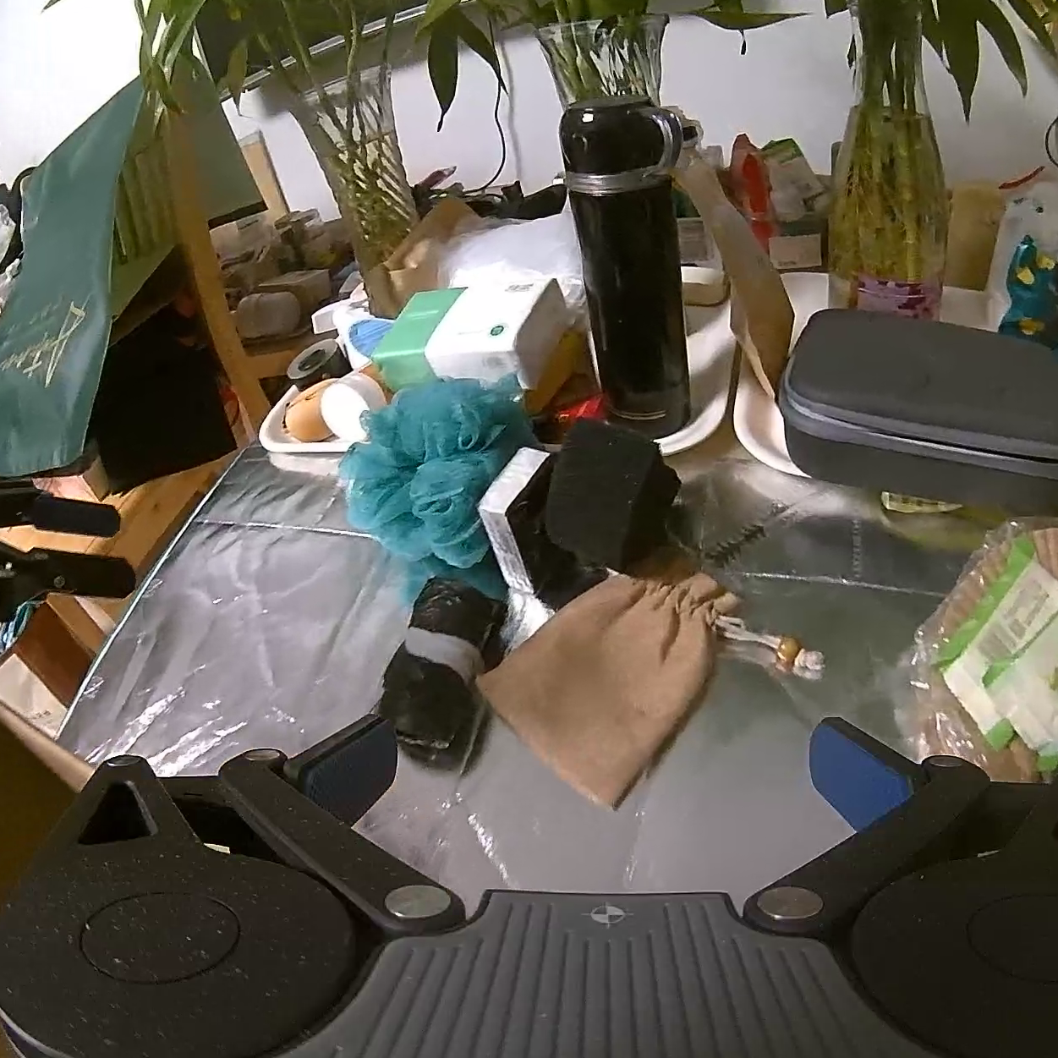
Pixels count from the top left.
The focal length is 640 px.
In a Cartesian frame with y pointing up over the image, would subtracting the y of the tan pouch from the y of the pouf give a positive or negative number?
Positive
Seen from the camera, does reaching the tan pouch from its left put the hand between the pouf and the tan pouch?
Yes
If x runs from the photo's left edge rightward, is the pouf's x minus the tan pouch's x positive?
No
